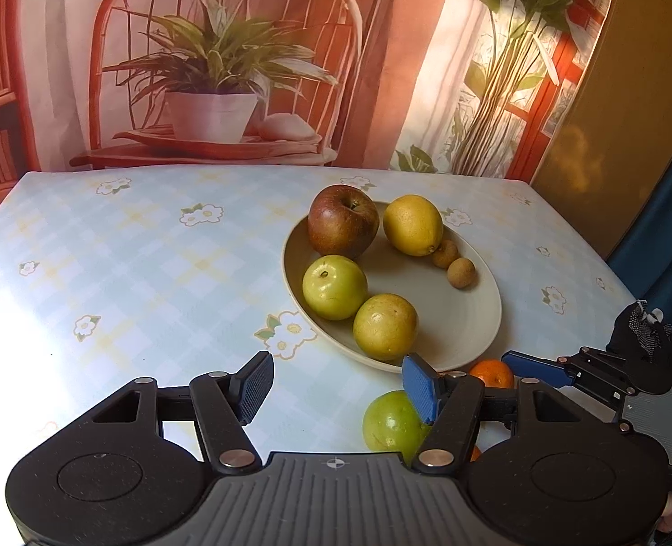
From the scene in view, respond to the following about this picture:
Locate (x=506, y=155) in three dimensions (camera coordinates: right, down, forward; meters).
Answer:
(0.364, -0.252, 0.631)

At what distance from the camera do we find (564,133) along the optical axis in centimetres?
59.7

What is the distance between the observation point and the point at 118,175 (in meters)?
0.347

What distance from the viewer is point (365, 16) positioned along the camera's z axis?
1.256 feet

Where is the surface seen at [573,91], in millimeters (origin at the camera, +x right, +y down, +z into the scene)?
(520, -400, 525)

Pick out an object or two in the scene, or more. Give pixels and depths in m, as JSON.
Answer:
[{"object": "plate", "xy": [479, 330], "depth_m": 0.263}, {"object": "green fruit", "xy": [391, 421], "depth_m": 0.171}, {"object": "pale blue checked cloth", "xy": [140, 267], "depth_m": 0.258}]

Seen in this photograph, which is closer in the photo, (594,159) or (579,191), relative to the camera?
(594,159)

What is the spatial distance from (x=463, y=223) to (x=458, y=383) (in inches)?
13.78

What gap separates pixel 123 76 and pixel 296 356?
45.6 centimetres

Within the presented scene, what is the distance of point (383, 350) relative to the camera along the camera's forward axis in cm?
21.7

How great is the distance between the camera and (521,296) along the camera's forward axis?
329 mm

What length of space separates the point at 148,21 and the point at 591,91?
2.753 feet

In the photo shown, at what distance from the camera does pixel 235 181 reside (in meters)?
0.375

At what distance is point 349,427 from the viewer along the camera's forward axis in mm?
203

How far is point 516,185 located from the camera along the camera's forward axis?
561mm

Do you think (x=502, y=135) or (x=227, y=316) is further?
(x=502, y=135)

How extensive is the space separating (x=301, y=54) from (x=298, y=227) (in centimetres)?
29.7
